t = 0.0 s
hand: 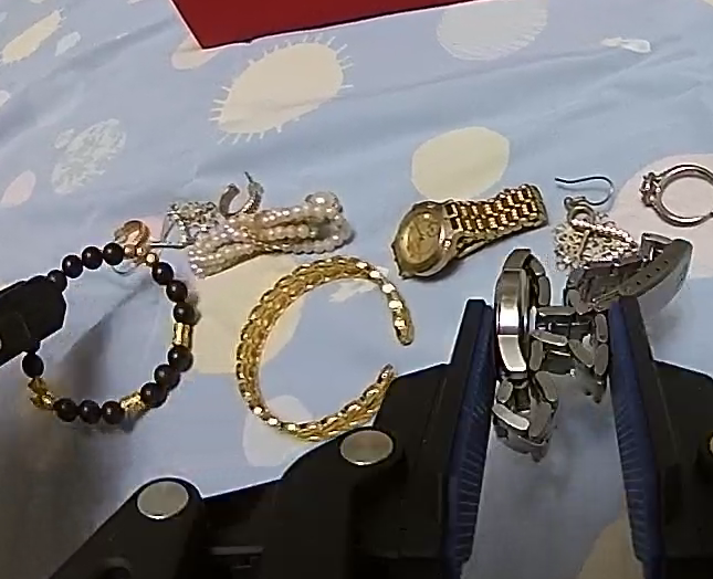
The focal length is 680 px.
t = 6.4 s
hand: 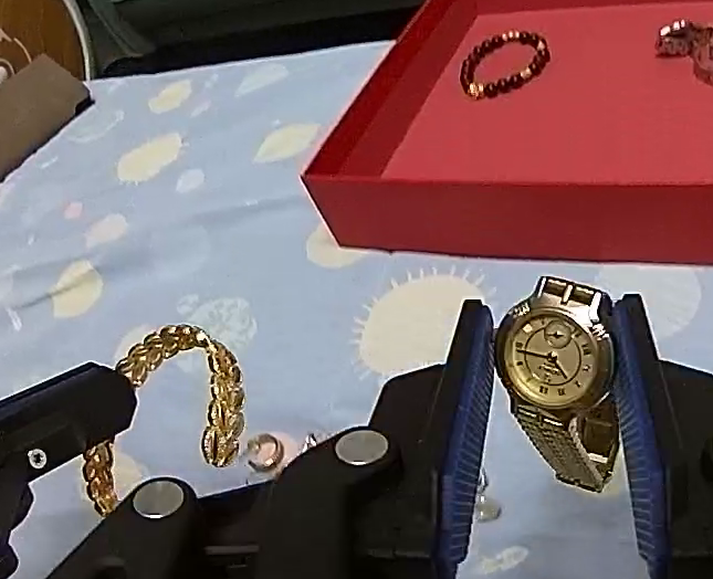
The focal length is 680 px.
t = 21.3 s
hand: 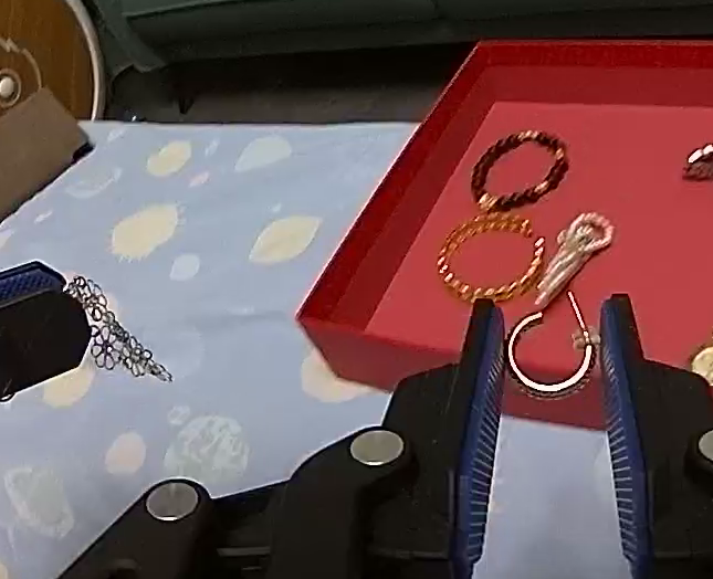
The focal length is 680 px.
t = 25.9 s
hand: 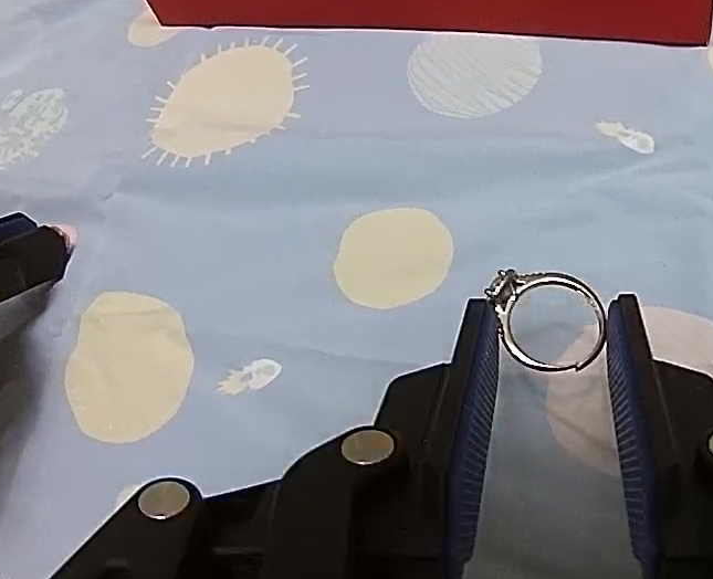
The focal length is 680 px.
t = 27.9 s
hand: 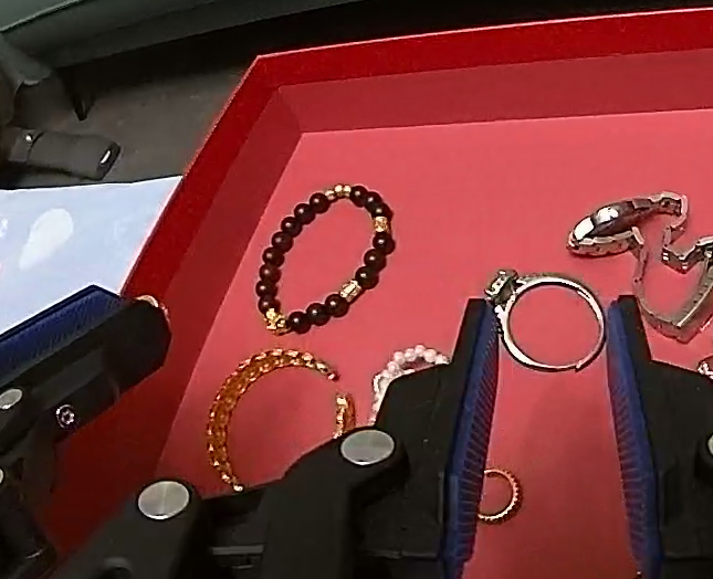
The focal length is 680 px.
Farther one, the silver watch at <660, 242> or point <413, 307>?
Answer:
point <413, 307>
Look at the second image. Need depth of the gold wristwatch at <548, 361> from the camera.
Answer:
11.3 centimeters
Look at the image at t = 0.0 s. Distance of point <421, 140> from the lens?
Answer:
23.7 centimeters
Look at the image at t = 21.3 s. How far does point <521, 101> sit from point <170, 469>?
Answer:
32.6 centimeters
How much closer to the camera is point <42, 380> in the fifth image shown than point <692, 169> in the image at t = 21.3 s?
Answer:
19.4 centimeters
